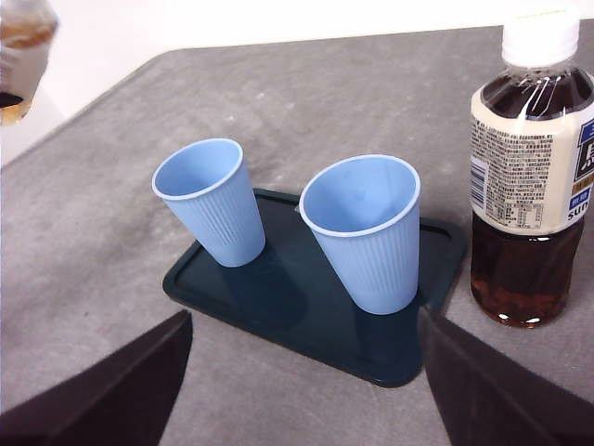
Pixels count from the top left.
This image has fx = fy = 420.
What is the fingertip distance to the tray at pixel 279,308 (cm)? Roughly 24.6 centimeters
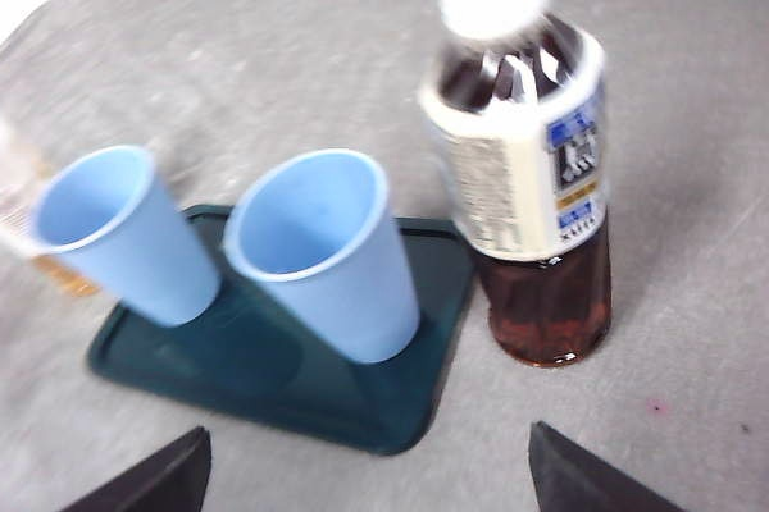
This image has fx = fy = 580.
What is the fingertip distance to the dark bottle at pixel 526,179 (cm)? Roughly 12.8 centimeters
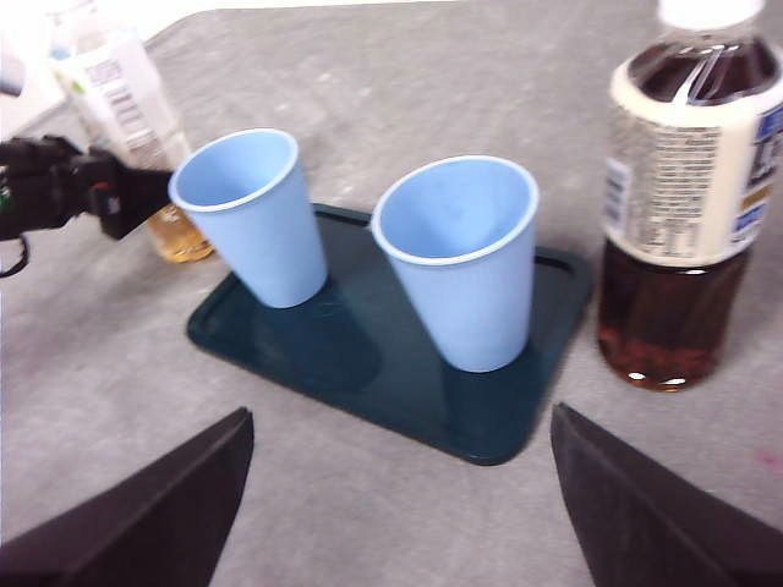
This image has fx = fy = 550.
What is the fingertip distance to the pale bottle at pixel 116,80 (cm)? Roughly 33.3 centimeters
